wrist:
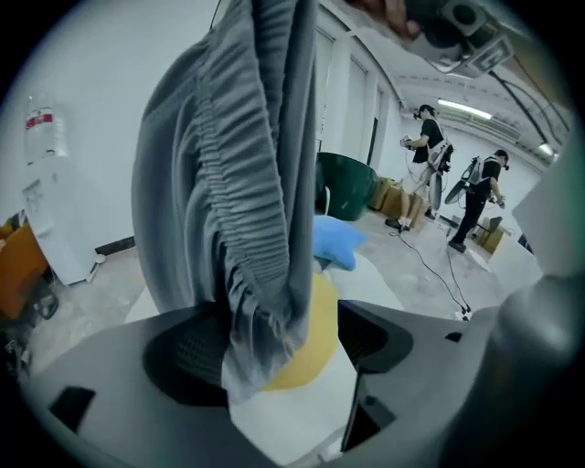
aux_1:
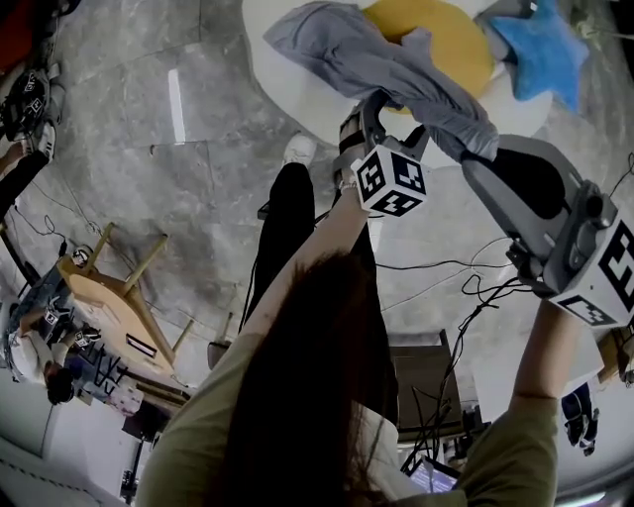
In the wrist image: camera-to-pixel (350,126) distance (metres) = 1.80
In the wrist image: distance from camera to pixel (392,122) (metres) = 2.13
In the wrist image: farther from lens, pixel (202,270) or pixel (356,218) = pixel (356,218)
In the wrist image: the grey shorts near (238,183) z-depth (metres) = 0.05
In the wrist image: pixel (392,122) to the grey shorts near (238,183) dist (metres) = 4.03
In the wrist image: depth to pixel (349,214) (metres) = 1.49
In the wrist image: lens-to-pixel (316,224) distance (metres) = 0.57
